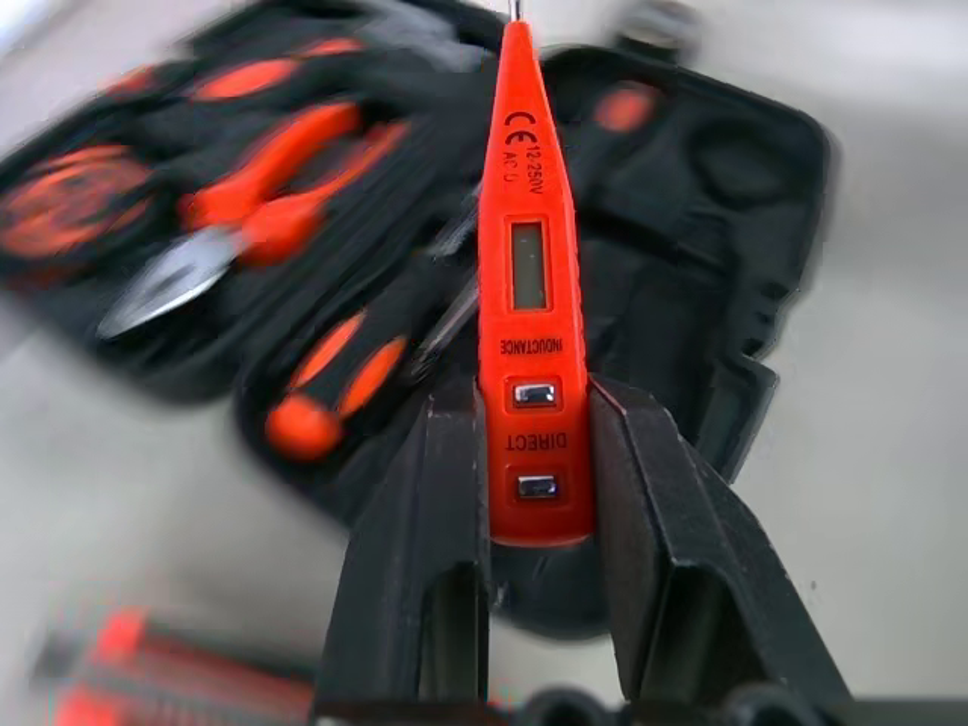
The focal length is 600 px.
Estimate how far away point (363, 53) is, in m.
0.279
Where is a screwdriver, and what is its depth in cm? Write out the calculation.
Position in the image: (521, 273)
Edges: (478, 277), (578, 272)
Size in the image = √((578 − 478)² + (277 − 272)²) = 100 px
Actual size ≈ 1.7 cm
Distance = focal length × actual size ÷ size in the image = 600 × 1.7 ÷ 100 = 10.2 cm
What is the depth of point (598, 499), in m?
0.085
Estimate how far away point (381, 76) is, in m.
0.271
